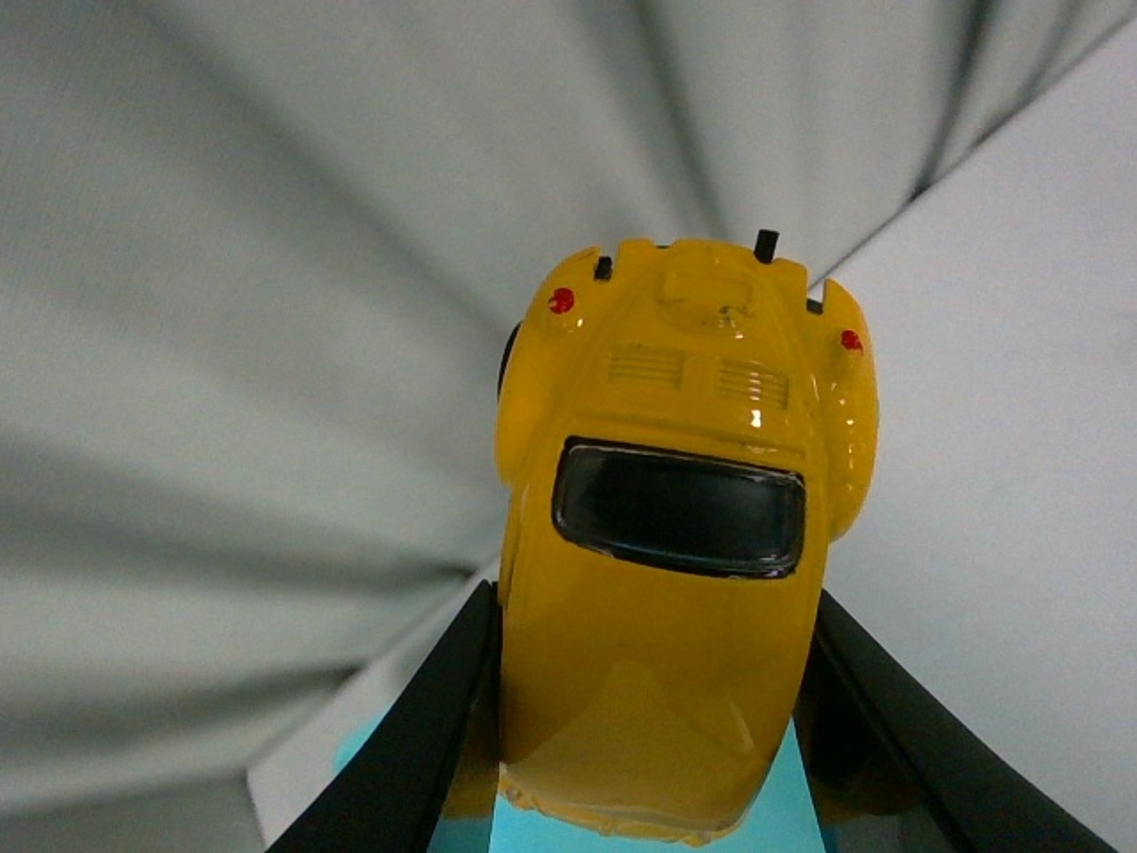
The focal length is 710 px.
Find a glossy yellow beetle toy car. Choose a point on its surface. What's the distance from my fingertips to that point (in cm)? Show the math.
Where the fingertips would meet: pixel (630, 586), depth ≈ 10.2 cm
Glossy yellow beetle toy car: pixel (688, 404), depth ≈ 7.9 cm
Forward = object depth - fingertip depth = 7.9 - 10.2 = -2.3 cm
Right of the fingertips ≈ 0.4 cm
Down from the fingertips ≈ -2.5 cm
Distance = sqrt(forward^2 + right^2 + down^2) = sqrt((-2.3)^2 + 0.4^2 + (-2.5)^2) = 3.4 cm
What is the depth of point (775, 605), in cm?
7.7
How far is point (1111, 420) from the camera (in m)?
0.380
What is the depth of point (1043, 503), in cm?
37.9
